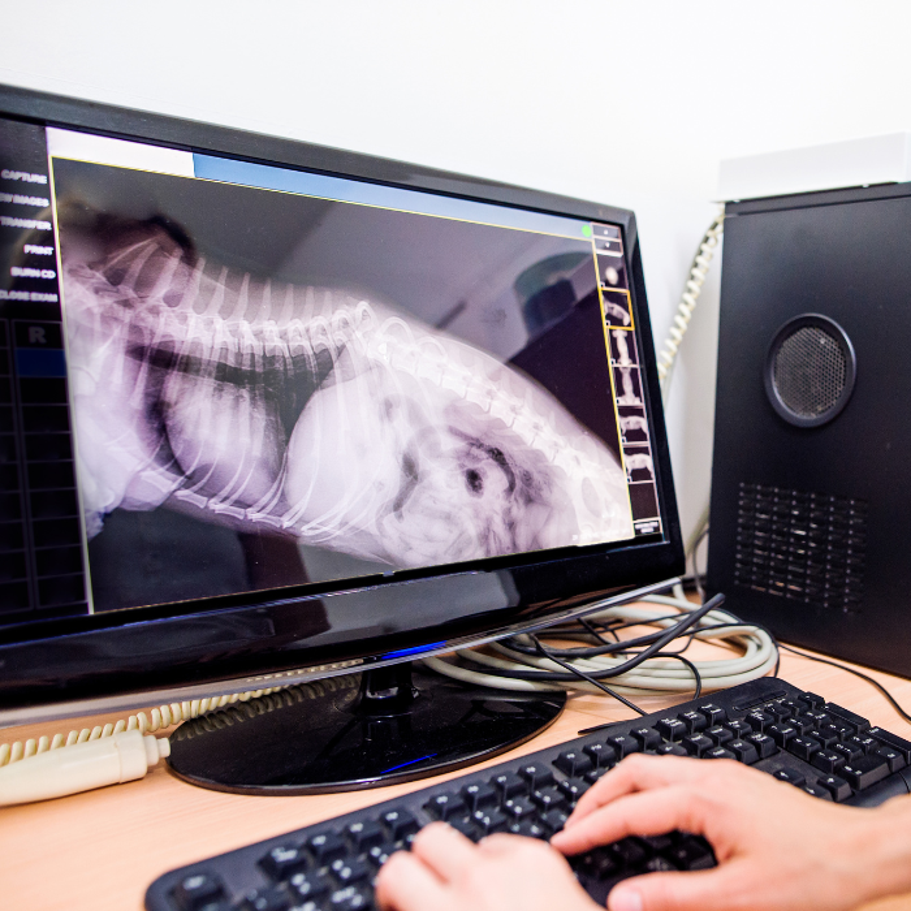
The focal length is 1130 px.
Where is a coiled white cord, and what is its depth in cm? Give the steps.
Pixel: (640, 676)
Edge pixels: (427, 665), (776, 647)
Apparent span = sqrt((776 - 427)**2 + (665 - 647)**2) = 349 px
Real span ~ 25.6 cm
Distance from the camera = focal length * real span / apparent span = 1130 * 25.6 / 349 = 82.9 cm
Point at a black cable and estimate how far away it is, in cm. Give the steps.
Pixel: (626, 664)
Edge pixels: (467, 659), (722, 601)
Apparent span = sqrt((722 - 467)**2 + (659 - 601)**2) = 262 px
Real span ~ 19.1 cm
Distance from the camera = focal length * real span / apparent span = 1130 * 19.1 / 262 = 82.4 cm
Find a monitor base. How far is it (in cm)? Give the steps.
Pixel: (355, 734)
Edge pixels: (168, 761), (562, 707)
Apparent span = sqrt((562 - 168)**2 + (761 - 707)**2) = 398 px
Real span ~ 25.6 cm
Distance from the camera = focal length * real span / apparent span = 1130 * 25.6 / 398 = 72.7 cm
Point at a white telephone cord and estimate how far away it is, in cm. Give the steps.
Pixel: (687, 301)
Edge pixels: (661, 392), (721, 210)
Apparent span = sqrt((721 - 661)**2 + (392 - 210)**2) = 192 px
Real span ~ 17.9 cm
Distance from the camera = focal length * real span / apparent span = 1130 * 17.9 / 192 = 105.3 cm
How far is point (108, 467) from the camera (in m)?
0.644
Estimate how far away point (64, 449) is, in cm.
63.3
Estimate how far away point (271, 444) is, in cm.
69.2
